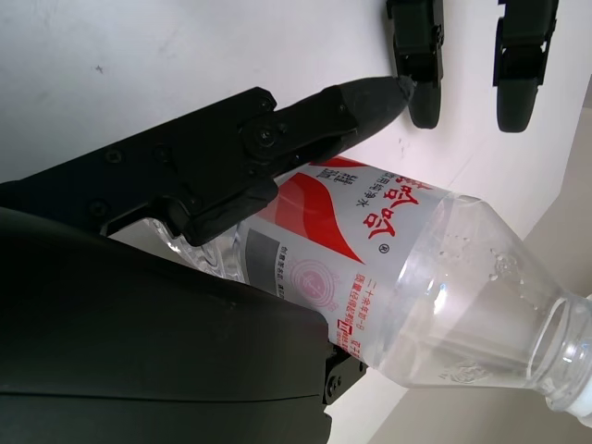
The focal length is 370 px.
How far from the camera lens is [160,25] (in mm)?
136

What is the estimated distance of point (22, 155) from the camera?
12.2 centimetres

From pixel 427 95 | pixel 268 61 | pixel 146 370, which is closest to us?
pixel 146 370

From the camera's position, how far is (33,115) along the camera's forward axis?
0.395ft

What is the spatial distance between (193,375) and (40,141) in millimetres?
109

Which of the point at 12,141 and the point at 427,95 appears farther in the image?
the point at 427,95

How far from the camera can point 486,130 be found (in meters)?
0.376

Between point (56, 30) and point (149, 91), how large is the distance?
0.110 feet

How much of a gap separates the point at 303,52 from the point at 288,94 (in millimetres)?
23

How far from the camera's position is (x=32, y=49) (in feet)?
0.375

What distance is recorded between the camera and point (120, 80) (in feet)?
0.439

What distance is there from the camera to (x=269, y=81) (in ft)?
0.585

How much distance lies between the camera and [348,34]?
0.669ft

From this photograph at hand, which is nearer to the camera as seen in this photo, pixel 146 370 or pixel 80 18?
pixel 146 370

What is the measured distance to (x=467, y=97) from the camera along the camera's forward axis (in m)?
0.316

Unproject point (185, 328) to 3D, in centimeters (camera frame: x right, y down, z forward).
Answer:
(-2.0, 1.8, 6.2)

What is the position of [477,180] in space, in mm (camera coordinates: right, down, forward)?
(200, -48, 416)

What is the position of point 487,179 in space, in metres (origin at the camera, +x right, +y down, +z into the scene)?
(0.225, -0.053, 0.442)

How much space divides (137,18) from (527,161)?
571mm

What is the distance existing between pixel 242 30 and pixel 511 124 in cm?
18.5

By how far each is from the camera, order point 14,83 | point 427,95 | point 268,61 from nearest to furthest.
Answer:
point 14,83
point 268,61
point 427,95

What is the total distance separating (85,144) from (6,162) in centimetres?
2.4

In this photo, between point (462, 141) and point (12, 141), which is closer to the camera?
point (12, 141)
